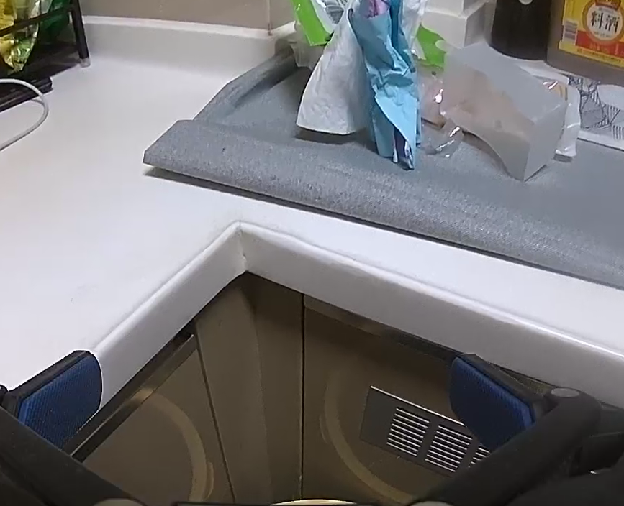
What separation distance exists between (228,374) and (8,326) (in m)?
0.193

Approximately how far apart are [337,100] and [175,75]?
27.0 cm

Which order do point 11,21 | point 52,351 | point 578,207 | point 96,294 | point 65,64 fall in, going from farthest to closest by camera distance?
point 65,64 > point 11,21 > point 578,207 > point 96,294 > point 52,351

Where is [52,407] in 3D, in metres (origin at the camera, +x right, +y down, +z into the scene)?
(-0.058, 0.036, 0.108)

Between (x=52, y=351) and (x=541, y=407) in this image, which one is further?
(x=52, y=351)

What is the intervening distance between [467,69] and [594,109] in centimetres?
20.6

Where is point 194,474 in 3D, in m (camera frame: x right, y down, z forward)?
(-0.099, 0.194, 0.432)

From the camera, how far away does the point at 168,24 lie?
565 millimetres

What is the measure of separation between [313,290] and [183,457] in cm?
18.3

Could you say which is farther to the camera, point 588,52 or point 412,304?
point 588,52

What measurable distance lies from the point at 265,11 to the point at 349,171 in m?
0.251

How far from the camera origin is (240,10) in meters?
0.517

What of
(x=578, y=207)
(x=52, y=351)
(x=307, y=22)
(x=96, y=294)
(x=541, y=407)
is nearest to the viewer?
(x=541, y=407)

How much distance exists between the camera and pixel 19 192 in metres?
0.390

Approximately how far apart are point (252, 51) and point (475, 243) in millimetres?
330

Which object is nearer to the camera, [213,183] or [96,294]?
[96,294]

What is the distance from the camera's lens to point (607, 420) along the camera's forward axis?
87 mm

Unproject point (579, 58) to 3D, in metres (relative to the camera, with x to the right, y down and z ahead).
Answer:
(0.347, -0.243, 0.596)

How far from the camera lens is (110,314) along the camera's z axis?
0.287 meters

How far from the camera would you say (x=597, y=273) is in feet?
0.979

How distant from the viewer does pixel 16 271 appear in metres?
0.313

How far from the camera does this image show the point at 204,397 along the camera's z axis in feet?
1.320

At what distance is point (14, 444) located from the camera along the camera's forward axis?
72 millimetres
